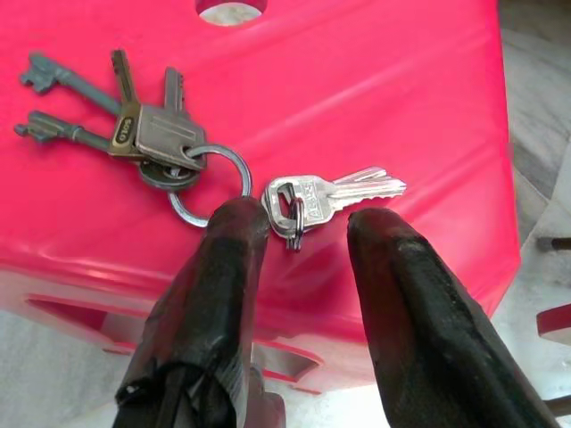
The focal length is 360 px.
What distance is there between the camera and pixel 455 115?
150mm

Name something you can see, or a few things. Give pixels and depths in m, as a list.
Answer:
- silver key (335, 193): 0.120 m

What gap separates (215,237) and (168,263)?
5.2 centimetres

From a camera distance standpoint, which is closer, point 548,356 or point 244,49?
point 244,49

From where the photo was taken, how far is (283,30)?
0.152 m

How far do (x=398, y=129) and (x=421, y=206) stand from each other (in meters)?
0.033

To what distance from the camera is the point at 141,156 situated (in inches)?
4.18

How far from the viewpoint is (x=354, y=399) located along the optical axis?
509mm

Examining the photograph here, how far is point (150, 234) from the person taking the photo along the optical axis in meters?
0.116

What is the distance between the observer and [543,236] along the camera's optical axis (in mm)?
653

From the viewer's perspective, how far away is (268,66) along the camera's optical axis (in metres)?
0.145

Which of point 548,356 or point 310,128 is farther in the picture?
point 548,356

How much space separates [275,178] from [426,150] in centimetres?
6.3

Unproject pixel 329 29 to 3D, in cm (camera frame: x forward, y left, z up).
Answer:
(15.5, -2.1, 7.7)

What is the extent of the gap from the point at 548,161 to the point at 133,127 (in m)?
0.859

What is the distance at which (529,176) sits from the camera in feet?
2.322

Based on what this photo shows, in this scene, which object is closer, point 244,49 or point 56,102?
point 56,102

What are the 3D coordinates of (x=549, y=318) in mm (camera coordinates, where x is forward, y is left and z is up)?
(337, -254, -105)
